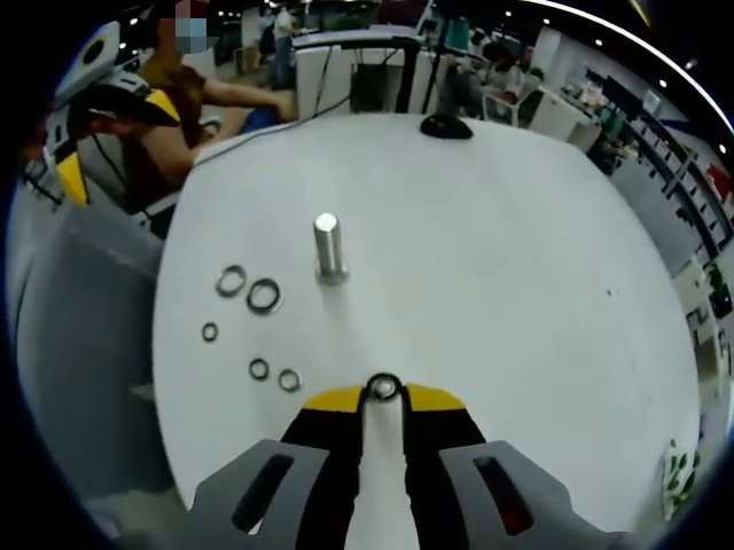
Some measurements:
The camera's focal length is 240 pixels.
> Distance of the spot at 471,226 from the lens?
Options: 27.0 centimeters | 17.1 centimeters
27.0 centimeters
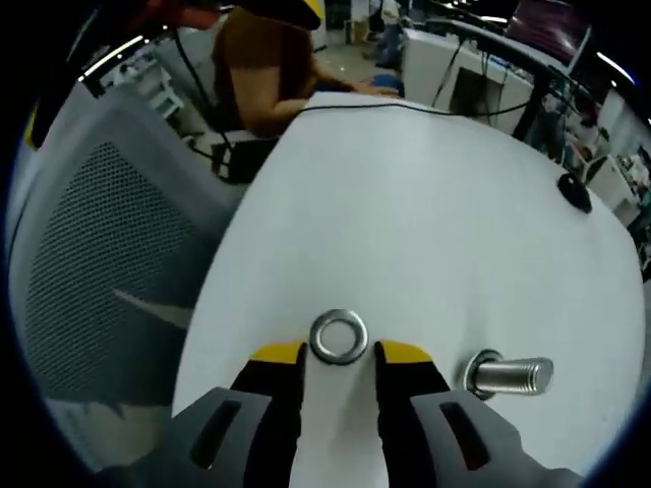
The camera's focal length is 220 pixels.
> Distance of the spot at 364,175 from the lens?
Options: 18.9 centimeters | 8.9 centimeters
18.9 centimeters
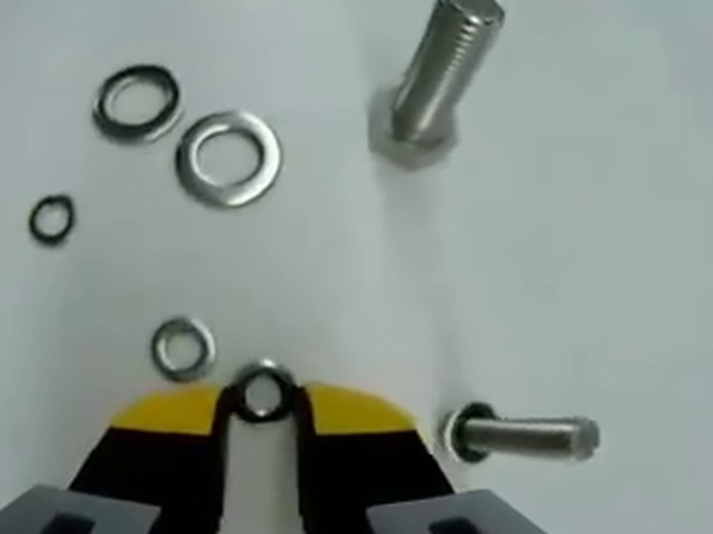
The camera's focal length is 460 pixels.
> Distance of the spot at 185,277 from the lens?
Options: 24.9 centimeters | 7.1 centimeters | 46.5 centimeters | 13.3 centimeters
13.3 centimeters
